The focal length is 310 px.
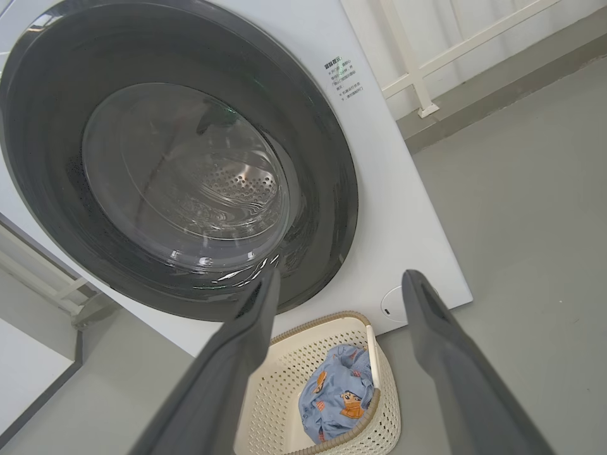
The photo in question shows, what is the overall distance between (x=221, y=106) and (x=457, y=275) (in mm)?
444

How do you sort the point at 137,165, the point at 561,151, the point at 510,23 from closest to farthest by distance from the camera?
the point at 137,165
the point at 561,151
the point at 510,23

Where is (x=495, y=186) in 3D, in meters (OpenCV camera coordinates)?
(0.490, -0.106, 0.766)

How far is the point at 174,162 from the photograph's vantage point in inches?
18.71

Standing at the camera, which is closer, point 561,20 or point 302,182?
point 302,182

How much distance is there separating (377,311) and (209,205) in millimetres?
348

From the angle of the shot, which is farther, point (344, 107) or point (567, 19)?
point (567, 19)

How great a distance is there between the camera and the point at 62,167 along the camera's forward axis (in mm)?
435

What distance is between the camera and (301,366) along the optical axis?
0.635 meters

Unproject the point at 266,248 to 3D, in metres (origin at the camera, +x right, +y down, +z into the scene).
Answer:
(-0.060, 0.034, 0.518)

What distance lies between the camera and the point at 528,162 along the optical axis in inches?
29.87

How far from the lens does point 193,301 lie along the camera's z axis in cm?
53.8

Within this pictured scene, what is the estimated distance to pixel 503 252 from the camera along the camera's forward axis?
1.999 ft

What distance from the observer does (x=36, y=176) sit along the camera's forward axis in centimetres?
43.0

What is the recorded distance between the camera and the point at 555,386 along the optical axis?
40.1 centimetres

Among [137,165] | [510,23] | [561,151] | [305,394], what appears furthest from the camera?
[510,23]

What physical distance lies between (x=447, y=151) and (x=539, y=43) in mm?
602

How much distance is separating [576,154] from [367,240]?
0.620 m

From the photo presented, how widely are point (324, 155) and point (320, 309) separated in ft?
1.052

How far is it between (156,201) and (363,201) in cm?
32.3

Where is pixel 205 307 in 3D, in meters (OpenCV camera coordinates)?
(-0.165, 0.134, 0.541)

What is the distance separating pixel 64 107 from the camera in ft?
1.271

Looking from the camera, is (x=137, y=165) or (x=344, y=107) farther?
(x=137, y=165)
